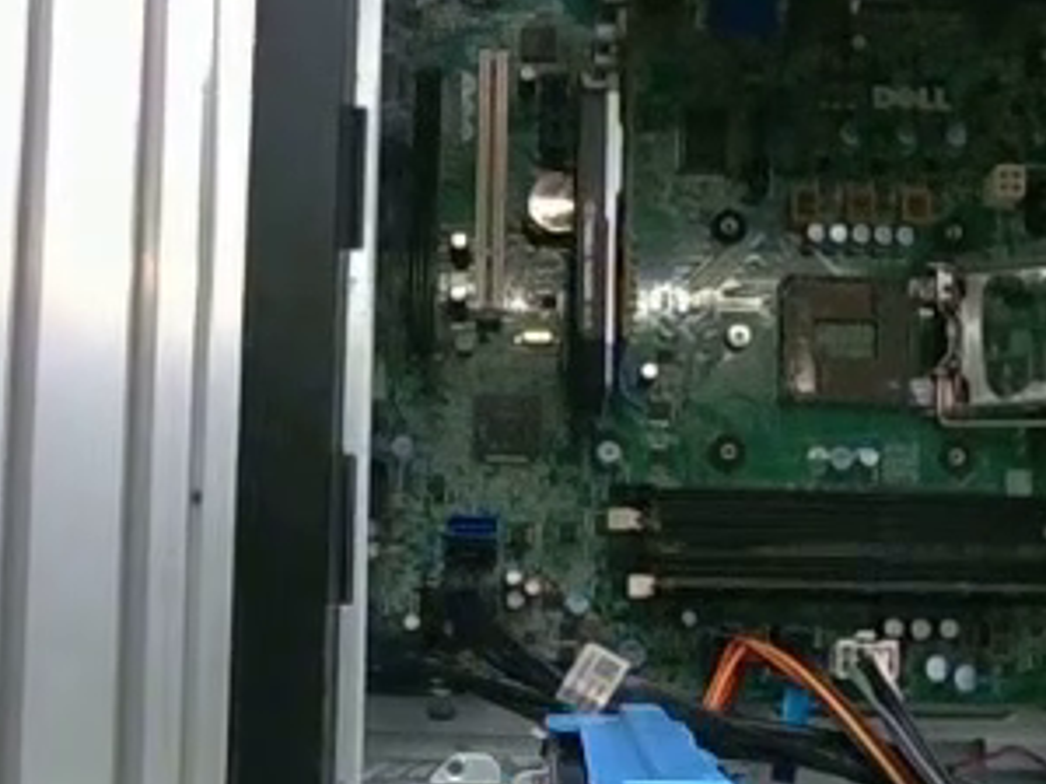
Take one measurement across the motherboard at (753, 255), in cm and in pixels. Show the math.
Actual size ≈ 21.5 cm
Endpoints: (712, 660), (778, 20)
Size in the image = √((778 - 712)² + (660 - 20)²) = 643 px
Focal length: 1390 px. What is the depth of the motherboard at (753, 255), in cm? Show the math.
Depth = focal length × actual size / size in the image = 1390 × 21.5 / 643 = 46.5 cm
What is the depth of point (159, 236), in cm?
47.1
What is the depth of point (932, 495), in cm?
44.5
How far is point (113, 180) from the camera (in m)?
0.472
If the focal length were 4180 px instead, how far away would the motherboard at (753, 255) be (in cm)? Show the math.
Depth = focal length × actual size / size in the image = 4180 × 21.5 / 643 = 139.8 cm
